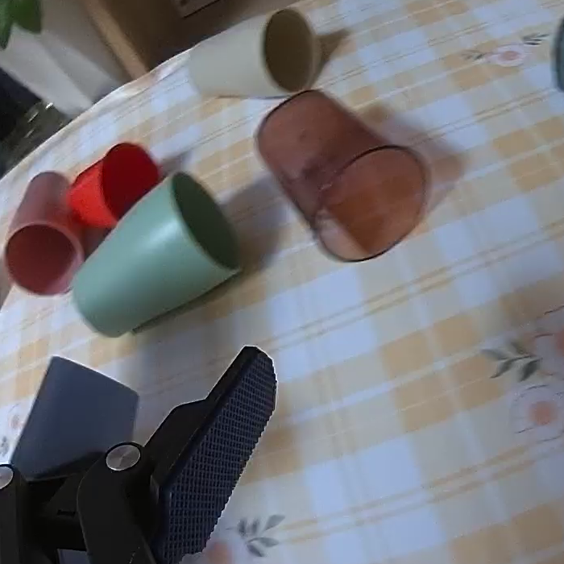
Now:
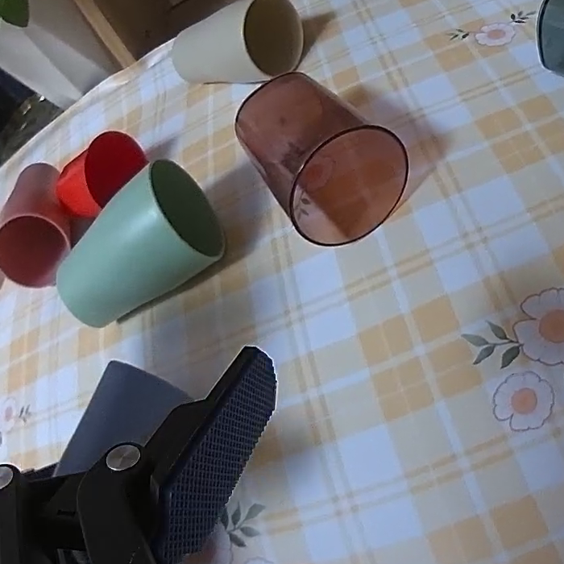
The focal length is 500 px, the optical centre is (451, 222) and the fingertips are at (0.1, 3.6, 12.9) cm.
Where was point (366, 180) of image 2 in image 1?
[385, 197]
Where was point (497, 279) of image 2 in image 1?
[515, 295]
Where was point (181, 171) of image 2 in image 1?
[198, 184]
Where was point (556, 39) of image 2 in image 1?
out of view
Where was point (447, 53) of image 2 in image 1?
[462, 73]
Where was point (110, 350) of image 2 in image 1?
[124, 360]
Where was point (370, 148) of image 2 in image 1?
[389, 166]
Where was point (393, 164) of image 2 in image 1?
[412, 182]
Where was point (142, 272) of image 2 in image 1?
[160, 284]
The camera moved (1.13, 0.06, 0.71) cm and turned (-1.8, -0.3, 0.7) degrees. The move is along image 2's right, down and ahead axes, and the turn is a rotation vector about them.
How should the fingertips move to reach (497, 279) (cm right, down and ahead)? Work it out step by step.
Same point in image 1: (515, 295)
Lens distortion: small
With the camera's turn undone = (515, 295) rotated by (1.8, 0.3, -0.7) degrees = (518, 278)
Shift in x = 518 - 497 = 21 px
Pixels from centre = 518 - 451 = 67 px
Depth = (focal length * move right - pixels from centre * move ahead) / shift = (500 * 1.13 - 67 * 0.71) / 21 = (565 - 47.57) / 21 = 517.43 / 21 = 24.6 cm
Right of the camera = (x - centre x) * depth / focal length = (497 - 451) * 24.6 / 500 = 2.3 cm
Down from the camera = (y - centre y) * depth / focal length = (279 - 222) * 24.6 / 500 = 2.8 cm
From the fingertips = (right, down, depth) - fingertips = (2.3, 2.8, 24.6) - (0.1, 3.6, 12.9) = (2.2, -0.8, 11.7) cm
If I closed now, would that point be between the fingertips? no
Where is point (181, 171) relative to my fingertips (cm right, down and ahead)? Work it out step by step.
Same point in image 1: (198, 184)
Lens distortion: too large to triangulate
Depth by eye ~ 27.8 cm
Right of the camera ~ -16.8 cm
Down from the camera ~ -3.2 cm
From the fingertips = (right, down, depth) - fingertips = (-16.8, -3.2, 27.8) - (0.1, 3.6, 12.9) = (-16.9, -6.8, 14.9) cm
If I closed now, would that point be between the fingertips? no
